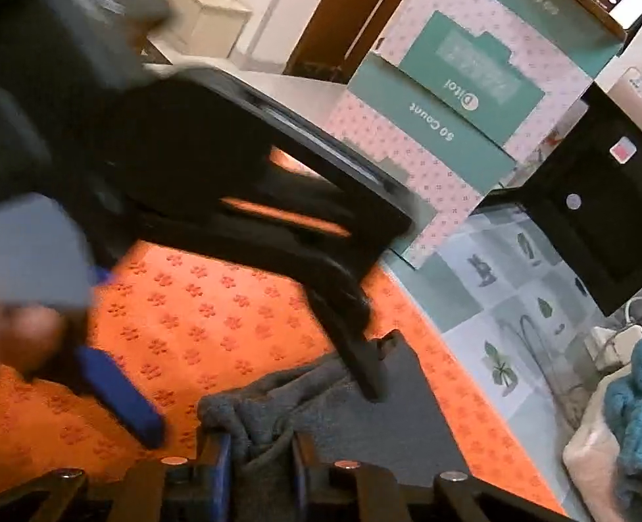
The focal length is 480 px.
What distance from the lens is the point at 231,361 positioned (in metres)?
0.291

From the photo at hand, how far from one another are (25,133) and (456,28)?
35.3 centimetres

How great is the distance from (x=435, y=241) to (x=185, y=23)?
2.452 meters

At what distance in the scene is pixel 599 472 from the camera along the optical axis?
368mm

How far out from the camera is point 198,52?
2534 mm

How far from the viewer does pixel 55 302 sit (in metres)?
0.111

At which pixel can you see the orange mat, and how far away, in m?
(208,331), 0.296 m

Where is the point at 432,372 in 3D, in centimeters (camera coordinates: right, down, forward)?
(9.3, 8.9, 38.7)

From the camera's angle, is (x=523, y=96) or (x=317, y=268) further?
(x=523, y=96)

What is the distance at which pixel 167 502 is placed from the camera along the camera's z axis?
77mm

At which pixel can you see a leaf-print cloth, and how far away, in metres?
(504, 298), 0.557 metres

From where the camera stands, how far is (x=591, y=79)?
1.113 ft

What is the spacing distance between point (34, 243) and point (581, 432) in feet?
1.620

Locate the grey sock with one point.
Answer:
(267, 456)

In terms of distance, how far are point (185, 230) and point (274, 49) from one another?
3033mm

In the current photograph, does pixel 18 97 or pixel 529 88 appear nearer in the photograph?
pixel 18 97

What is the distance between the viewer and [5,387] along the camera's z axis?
202 millimetres

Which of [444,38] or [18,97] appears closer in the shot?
[18,97]

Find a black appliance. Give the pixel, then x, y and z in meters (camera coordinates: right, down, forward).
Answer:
[616,212], at (0.515, -0.098, 0.740)

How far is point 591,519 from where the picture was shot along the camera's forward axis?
0.377m

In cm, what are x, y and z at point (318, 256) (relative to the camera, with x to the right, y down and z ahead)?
(-0.1, -0.1, 13.9)
